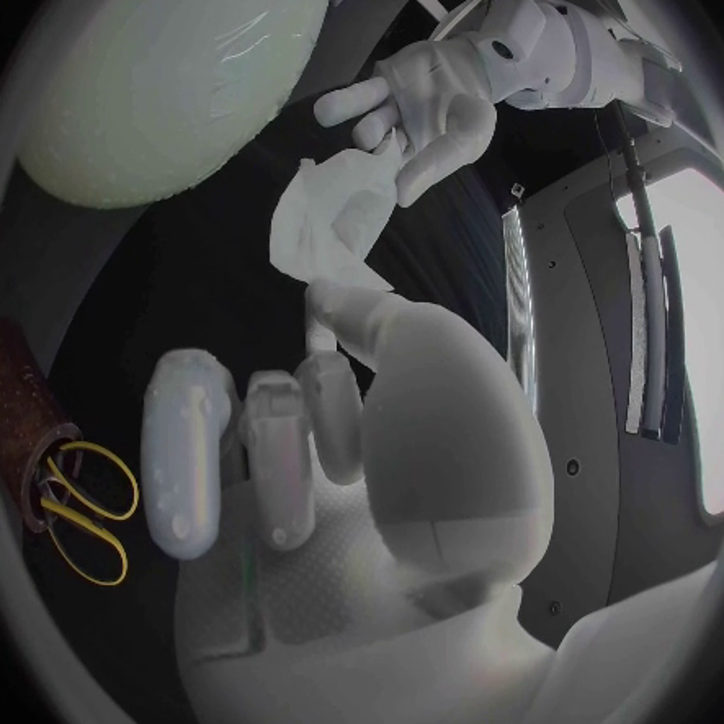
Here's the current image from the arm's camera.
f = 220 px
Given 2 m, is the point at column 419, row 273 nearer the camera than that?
yep
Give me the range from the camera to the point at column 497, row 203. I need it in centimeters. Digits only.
215.5
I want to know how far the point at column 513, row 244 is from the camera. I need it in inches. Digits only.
75.0
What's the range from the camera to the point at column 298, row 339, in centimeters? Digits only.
58.0
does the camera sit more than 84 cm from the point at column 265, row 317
nope
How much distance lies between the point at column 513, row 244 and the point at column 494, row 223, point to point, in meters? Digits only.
0.285
